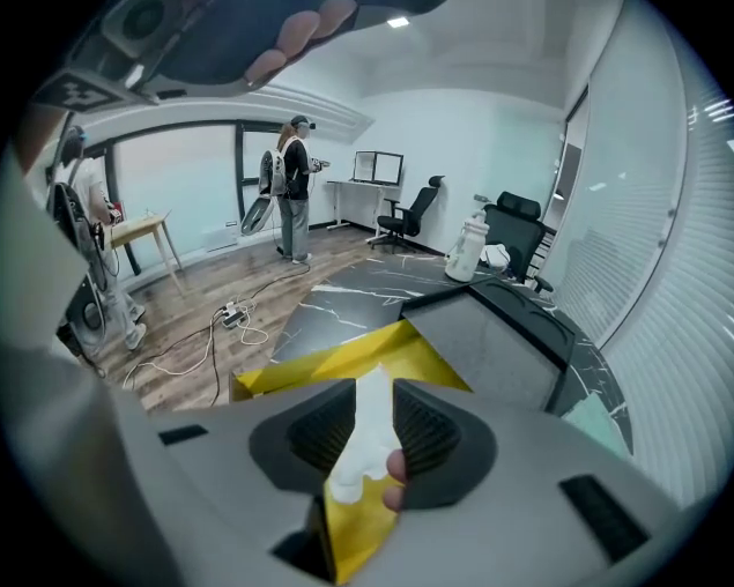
Please tell me the depth of the person at pixel (293, 190) as seen from the camera. 1.4 m
From the camera's point of view, is the yellow box at pixel (343, 361) more than 0.11 m away? True or false? true
The spot at pixel (341, 272) is less than 0.9 m from camera, true? True or false? true
